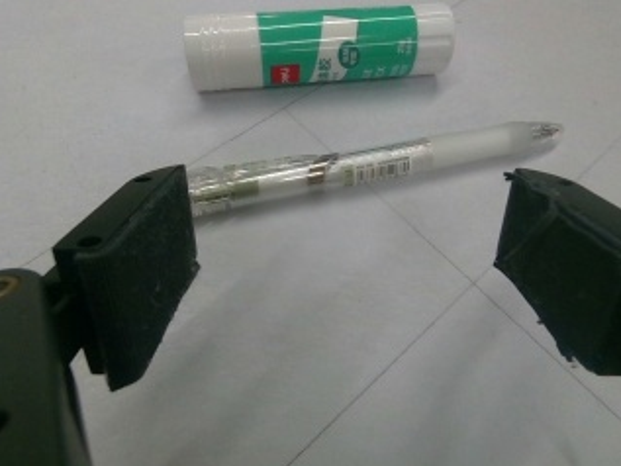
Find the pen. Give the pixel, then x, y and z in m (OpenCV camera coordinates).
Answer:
[365,163], at (0.018, -0.023, 0.141)

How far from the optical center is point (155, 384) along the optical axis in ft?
0.373

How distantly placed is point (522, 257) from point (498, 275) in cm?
4.1

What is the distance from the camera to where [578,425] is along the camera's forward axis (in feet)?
0.366

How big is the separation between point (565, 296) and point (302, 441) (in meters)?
0.071

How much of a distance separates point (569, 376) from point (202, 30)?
0.159m

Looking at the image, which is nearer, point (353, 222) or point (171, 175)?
point (171, 175)

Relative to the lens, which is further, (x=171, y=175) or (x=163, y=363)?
(x=163, y=363)

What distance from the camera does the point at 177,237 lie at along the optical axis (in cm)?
9.5

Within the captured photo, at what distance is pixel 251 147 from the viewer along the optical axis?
15.2 cm

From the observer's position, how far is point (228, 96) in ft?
0.533

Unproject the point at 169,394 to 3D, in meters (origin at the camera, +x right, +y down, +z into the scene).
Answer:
(-0.037, 0.043, 0.113)

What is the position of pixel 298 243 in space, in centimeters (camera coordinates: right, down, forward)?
(-0.4, 0.3, 13.5)

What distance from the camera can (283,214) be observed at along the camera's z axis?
0.458ft

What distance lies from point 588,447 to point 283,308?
0.293 ft

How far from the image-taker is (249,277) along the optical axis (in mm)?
129

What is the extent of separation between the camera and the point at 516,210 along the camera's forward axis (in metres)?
0.095

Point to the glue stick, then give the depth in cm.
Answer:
(316, 46), 14.8 cm

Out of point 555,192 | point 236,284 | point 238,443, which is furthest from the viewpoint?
point 236,284
